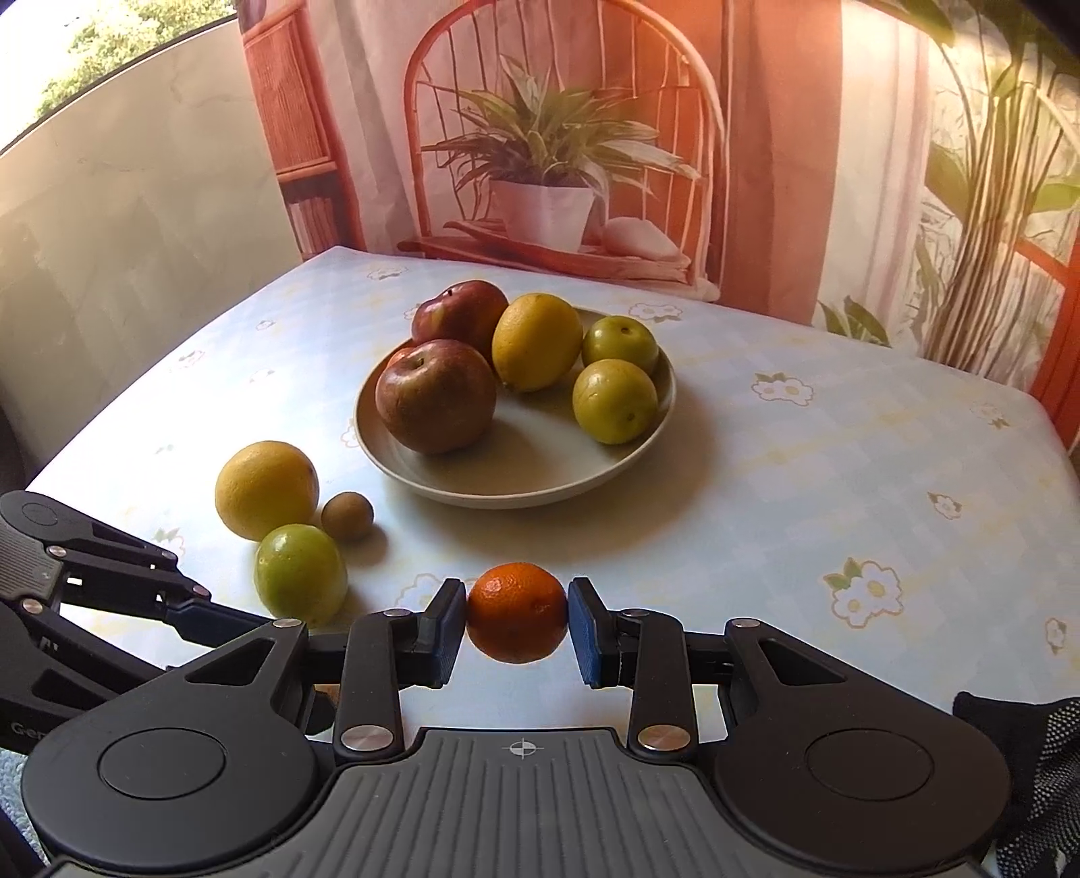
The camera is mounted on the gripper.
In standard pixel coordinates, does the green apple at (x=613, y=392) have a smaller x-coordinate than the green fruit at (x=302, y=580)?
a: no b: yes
a
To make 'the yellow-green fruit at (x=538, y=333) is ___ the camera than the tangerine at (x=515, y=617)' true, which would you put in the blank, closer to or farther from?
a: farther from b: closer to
a
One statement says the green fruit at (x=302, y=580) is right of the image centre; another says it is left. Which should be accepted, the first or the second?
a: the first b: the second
b
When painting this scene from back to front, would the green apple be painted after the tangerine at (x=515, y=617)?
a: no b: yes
a
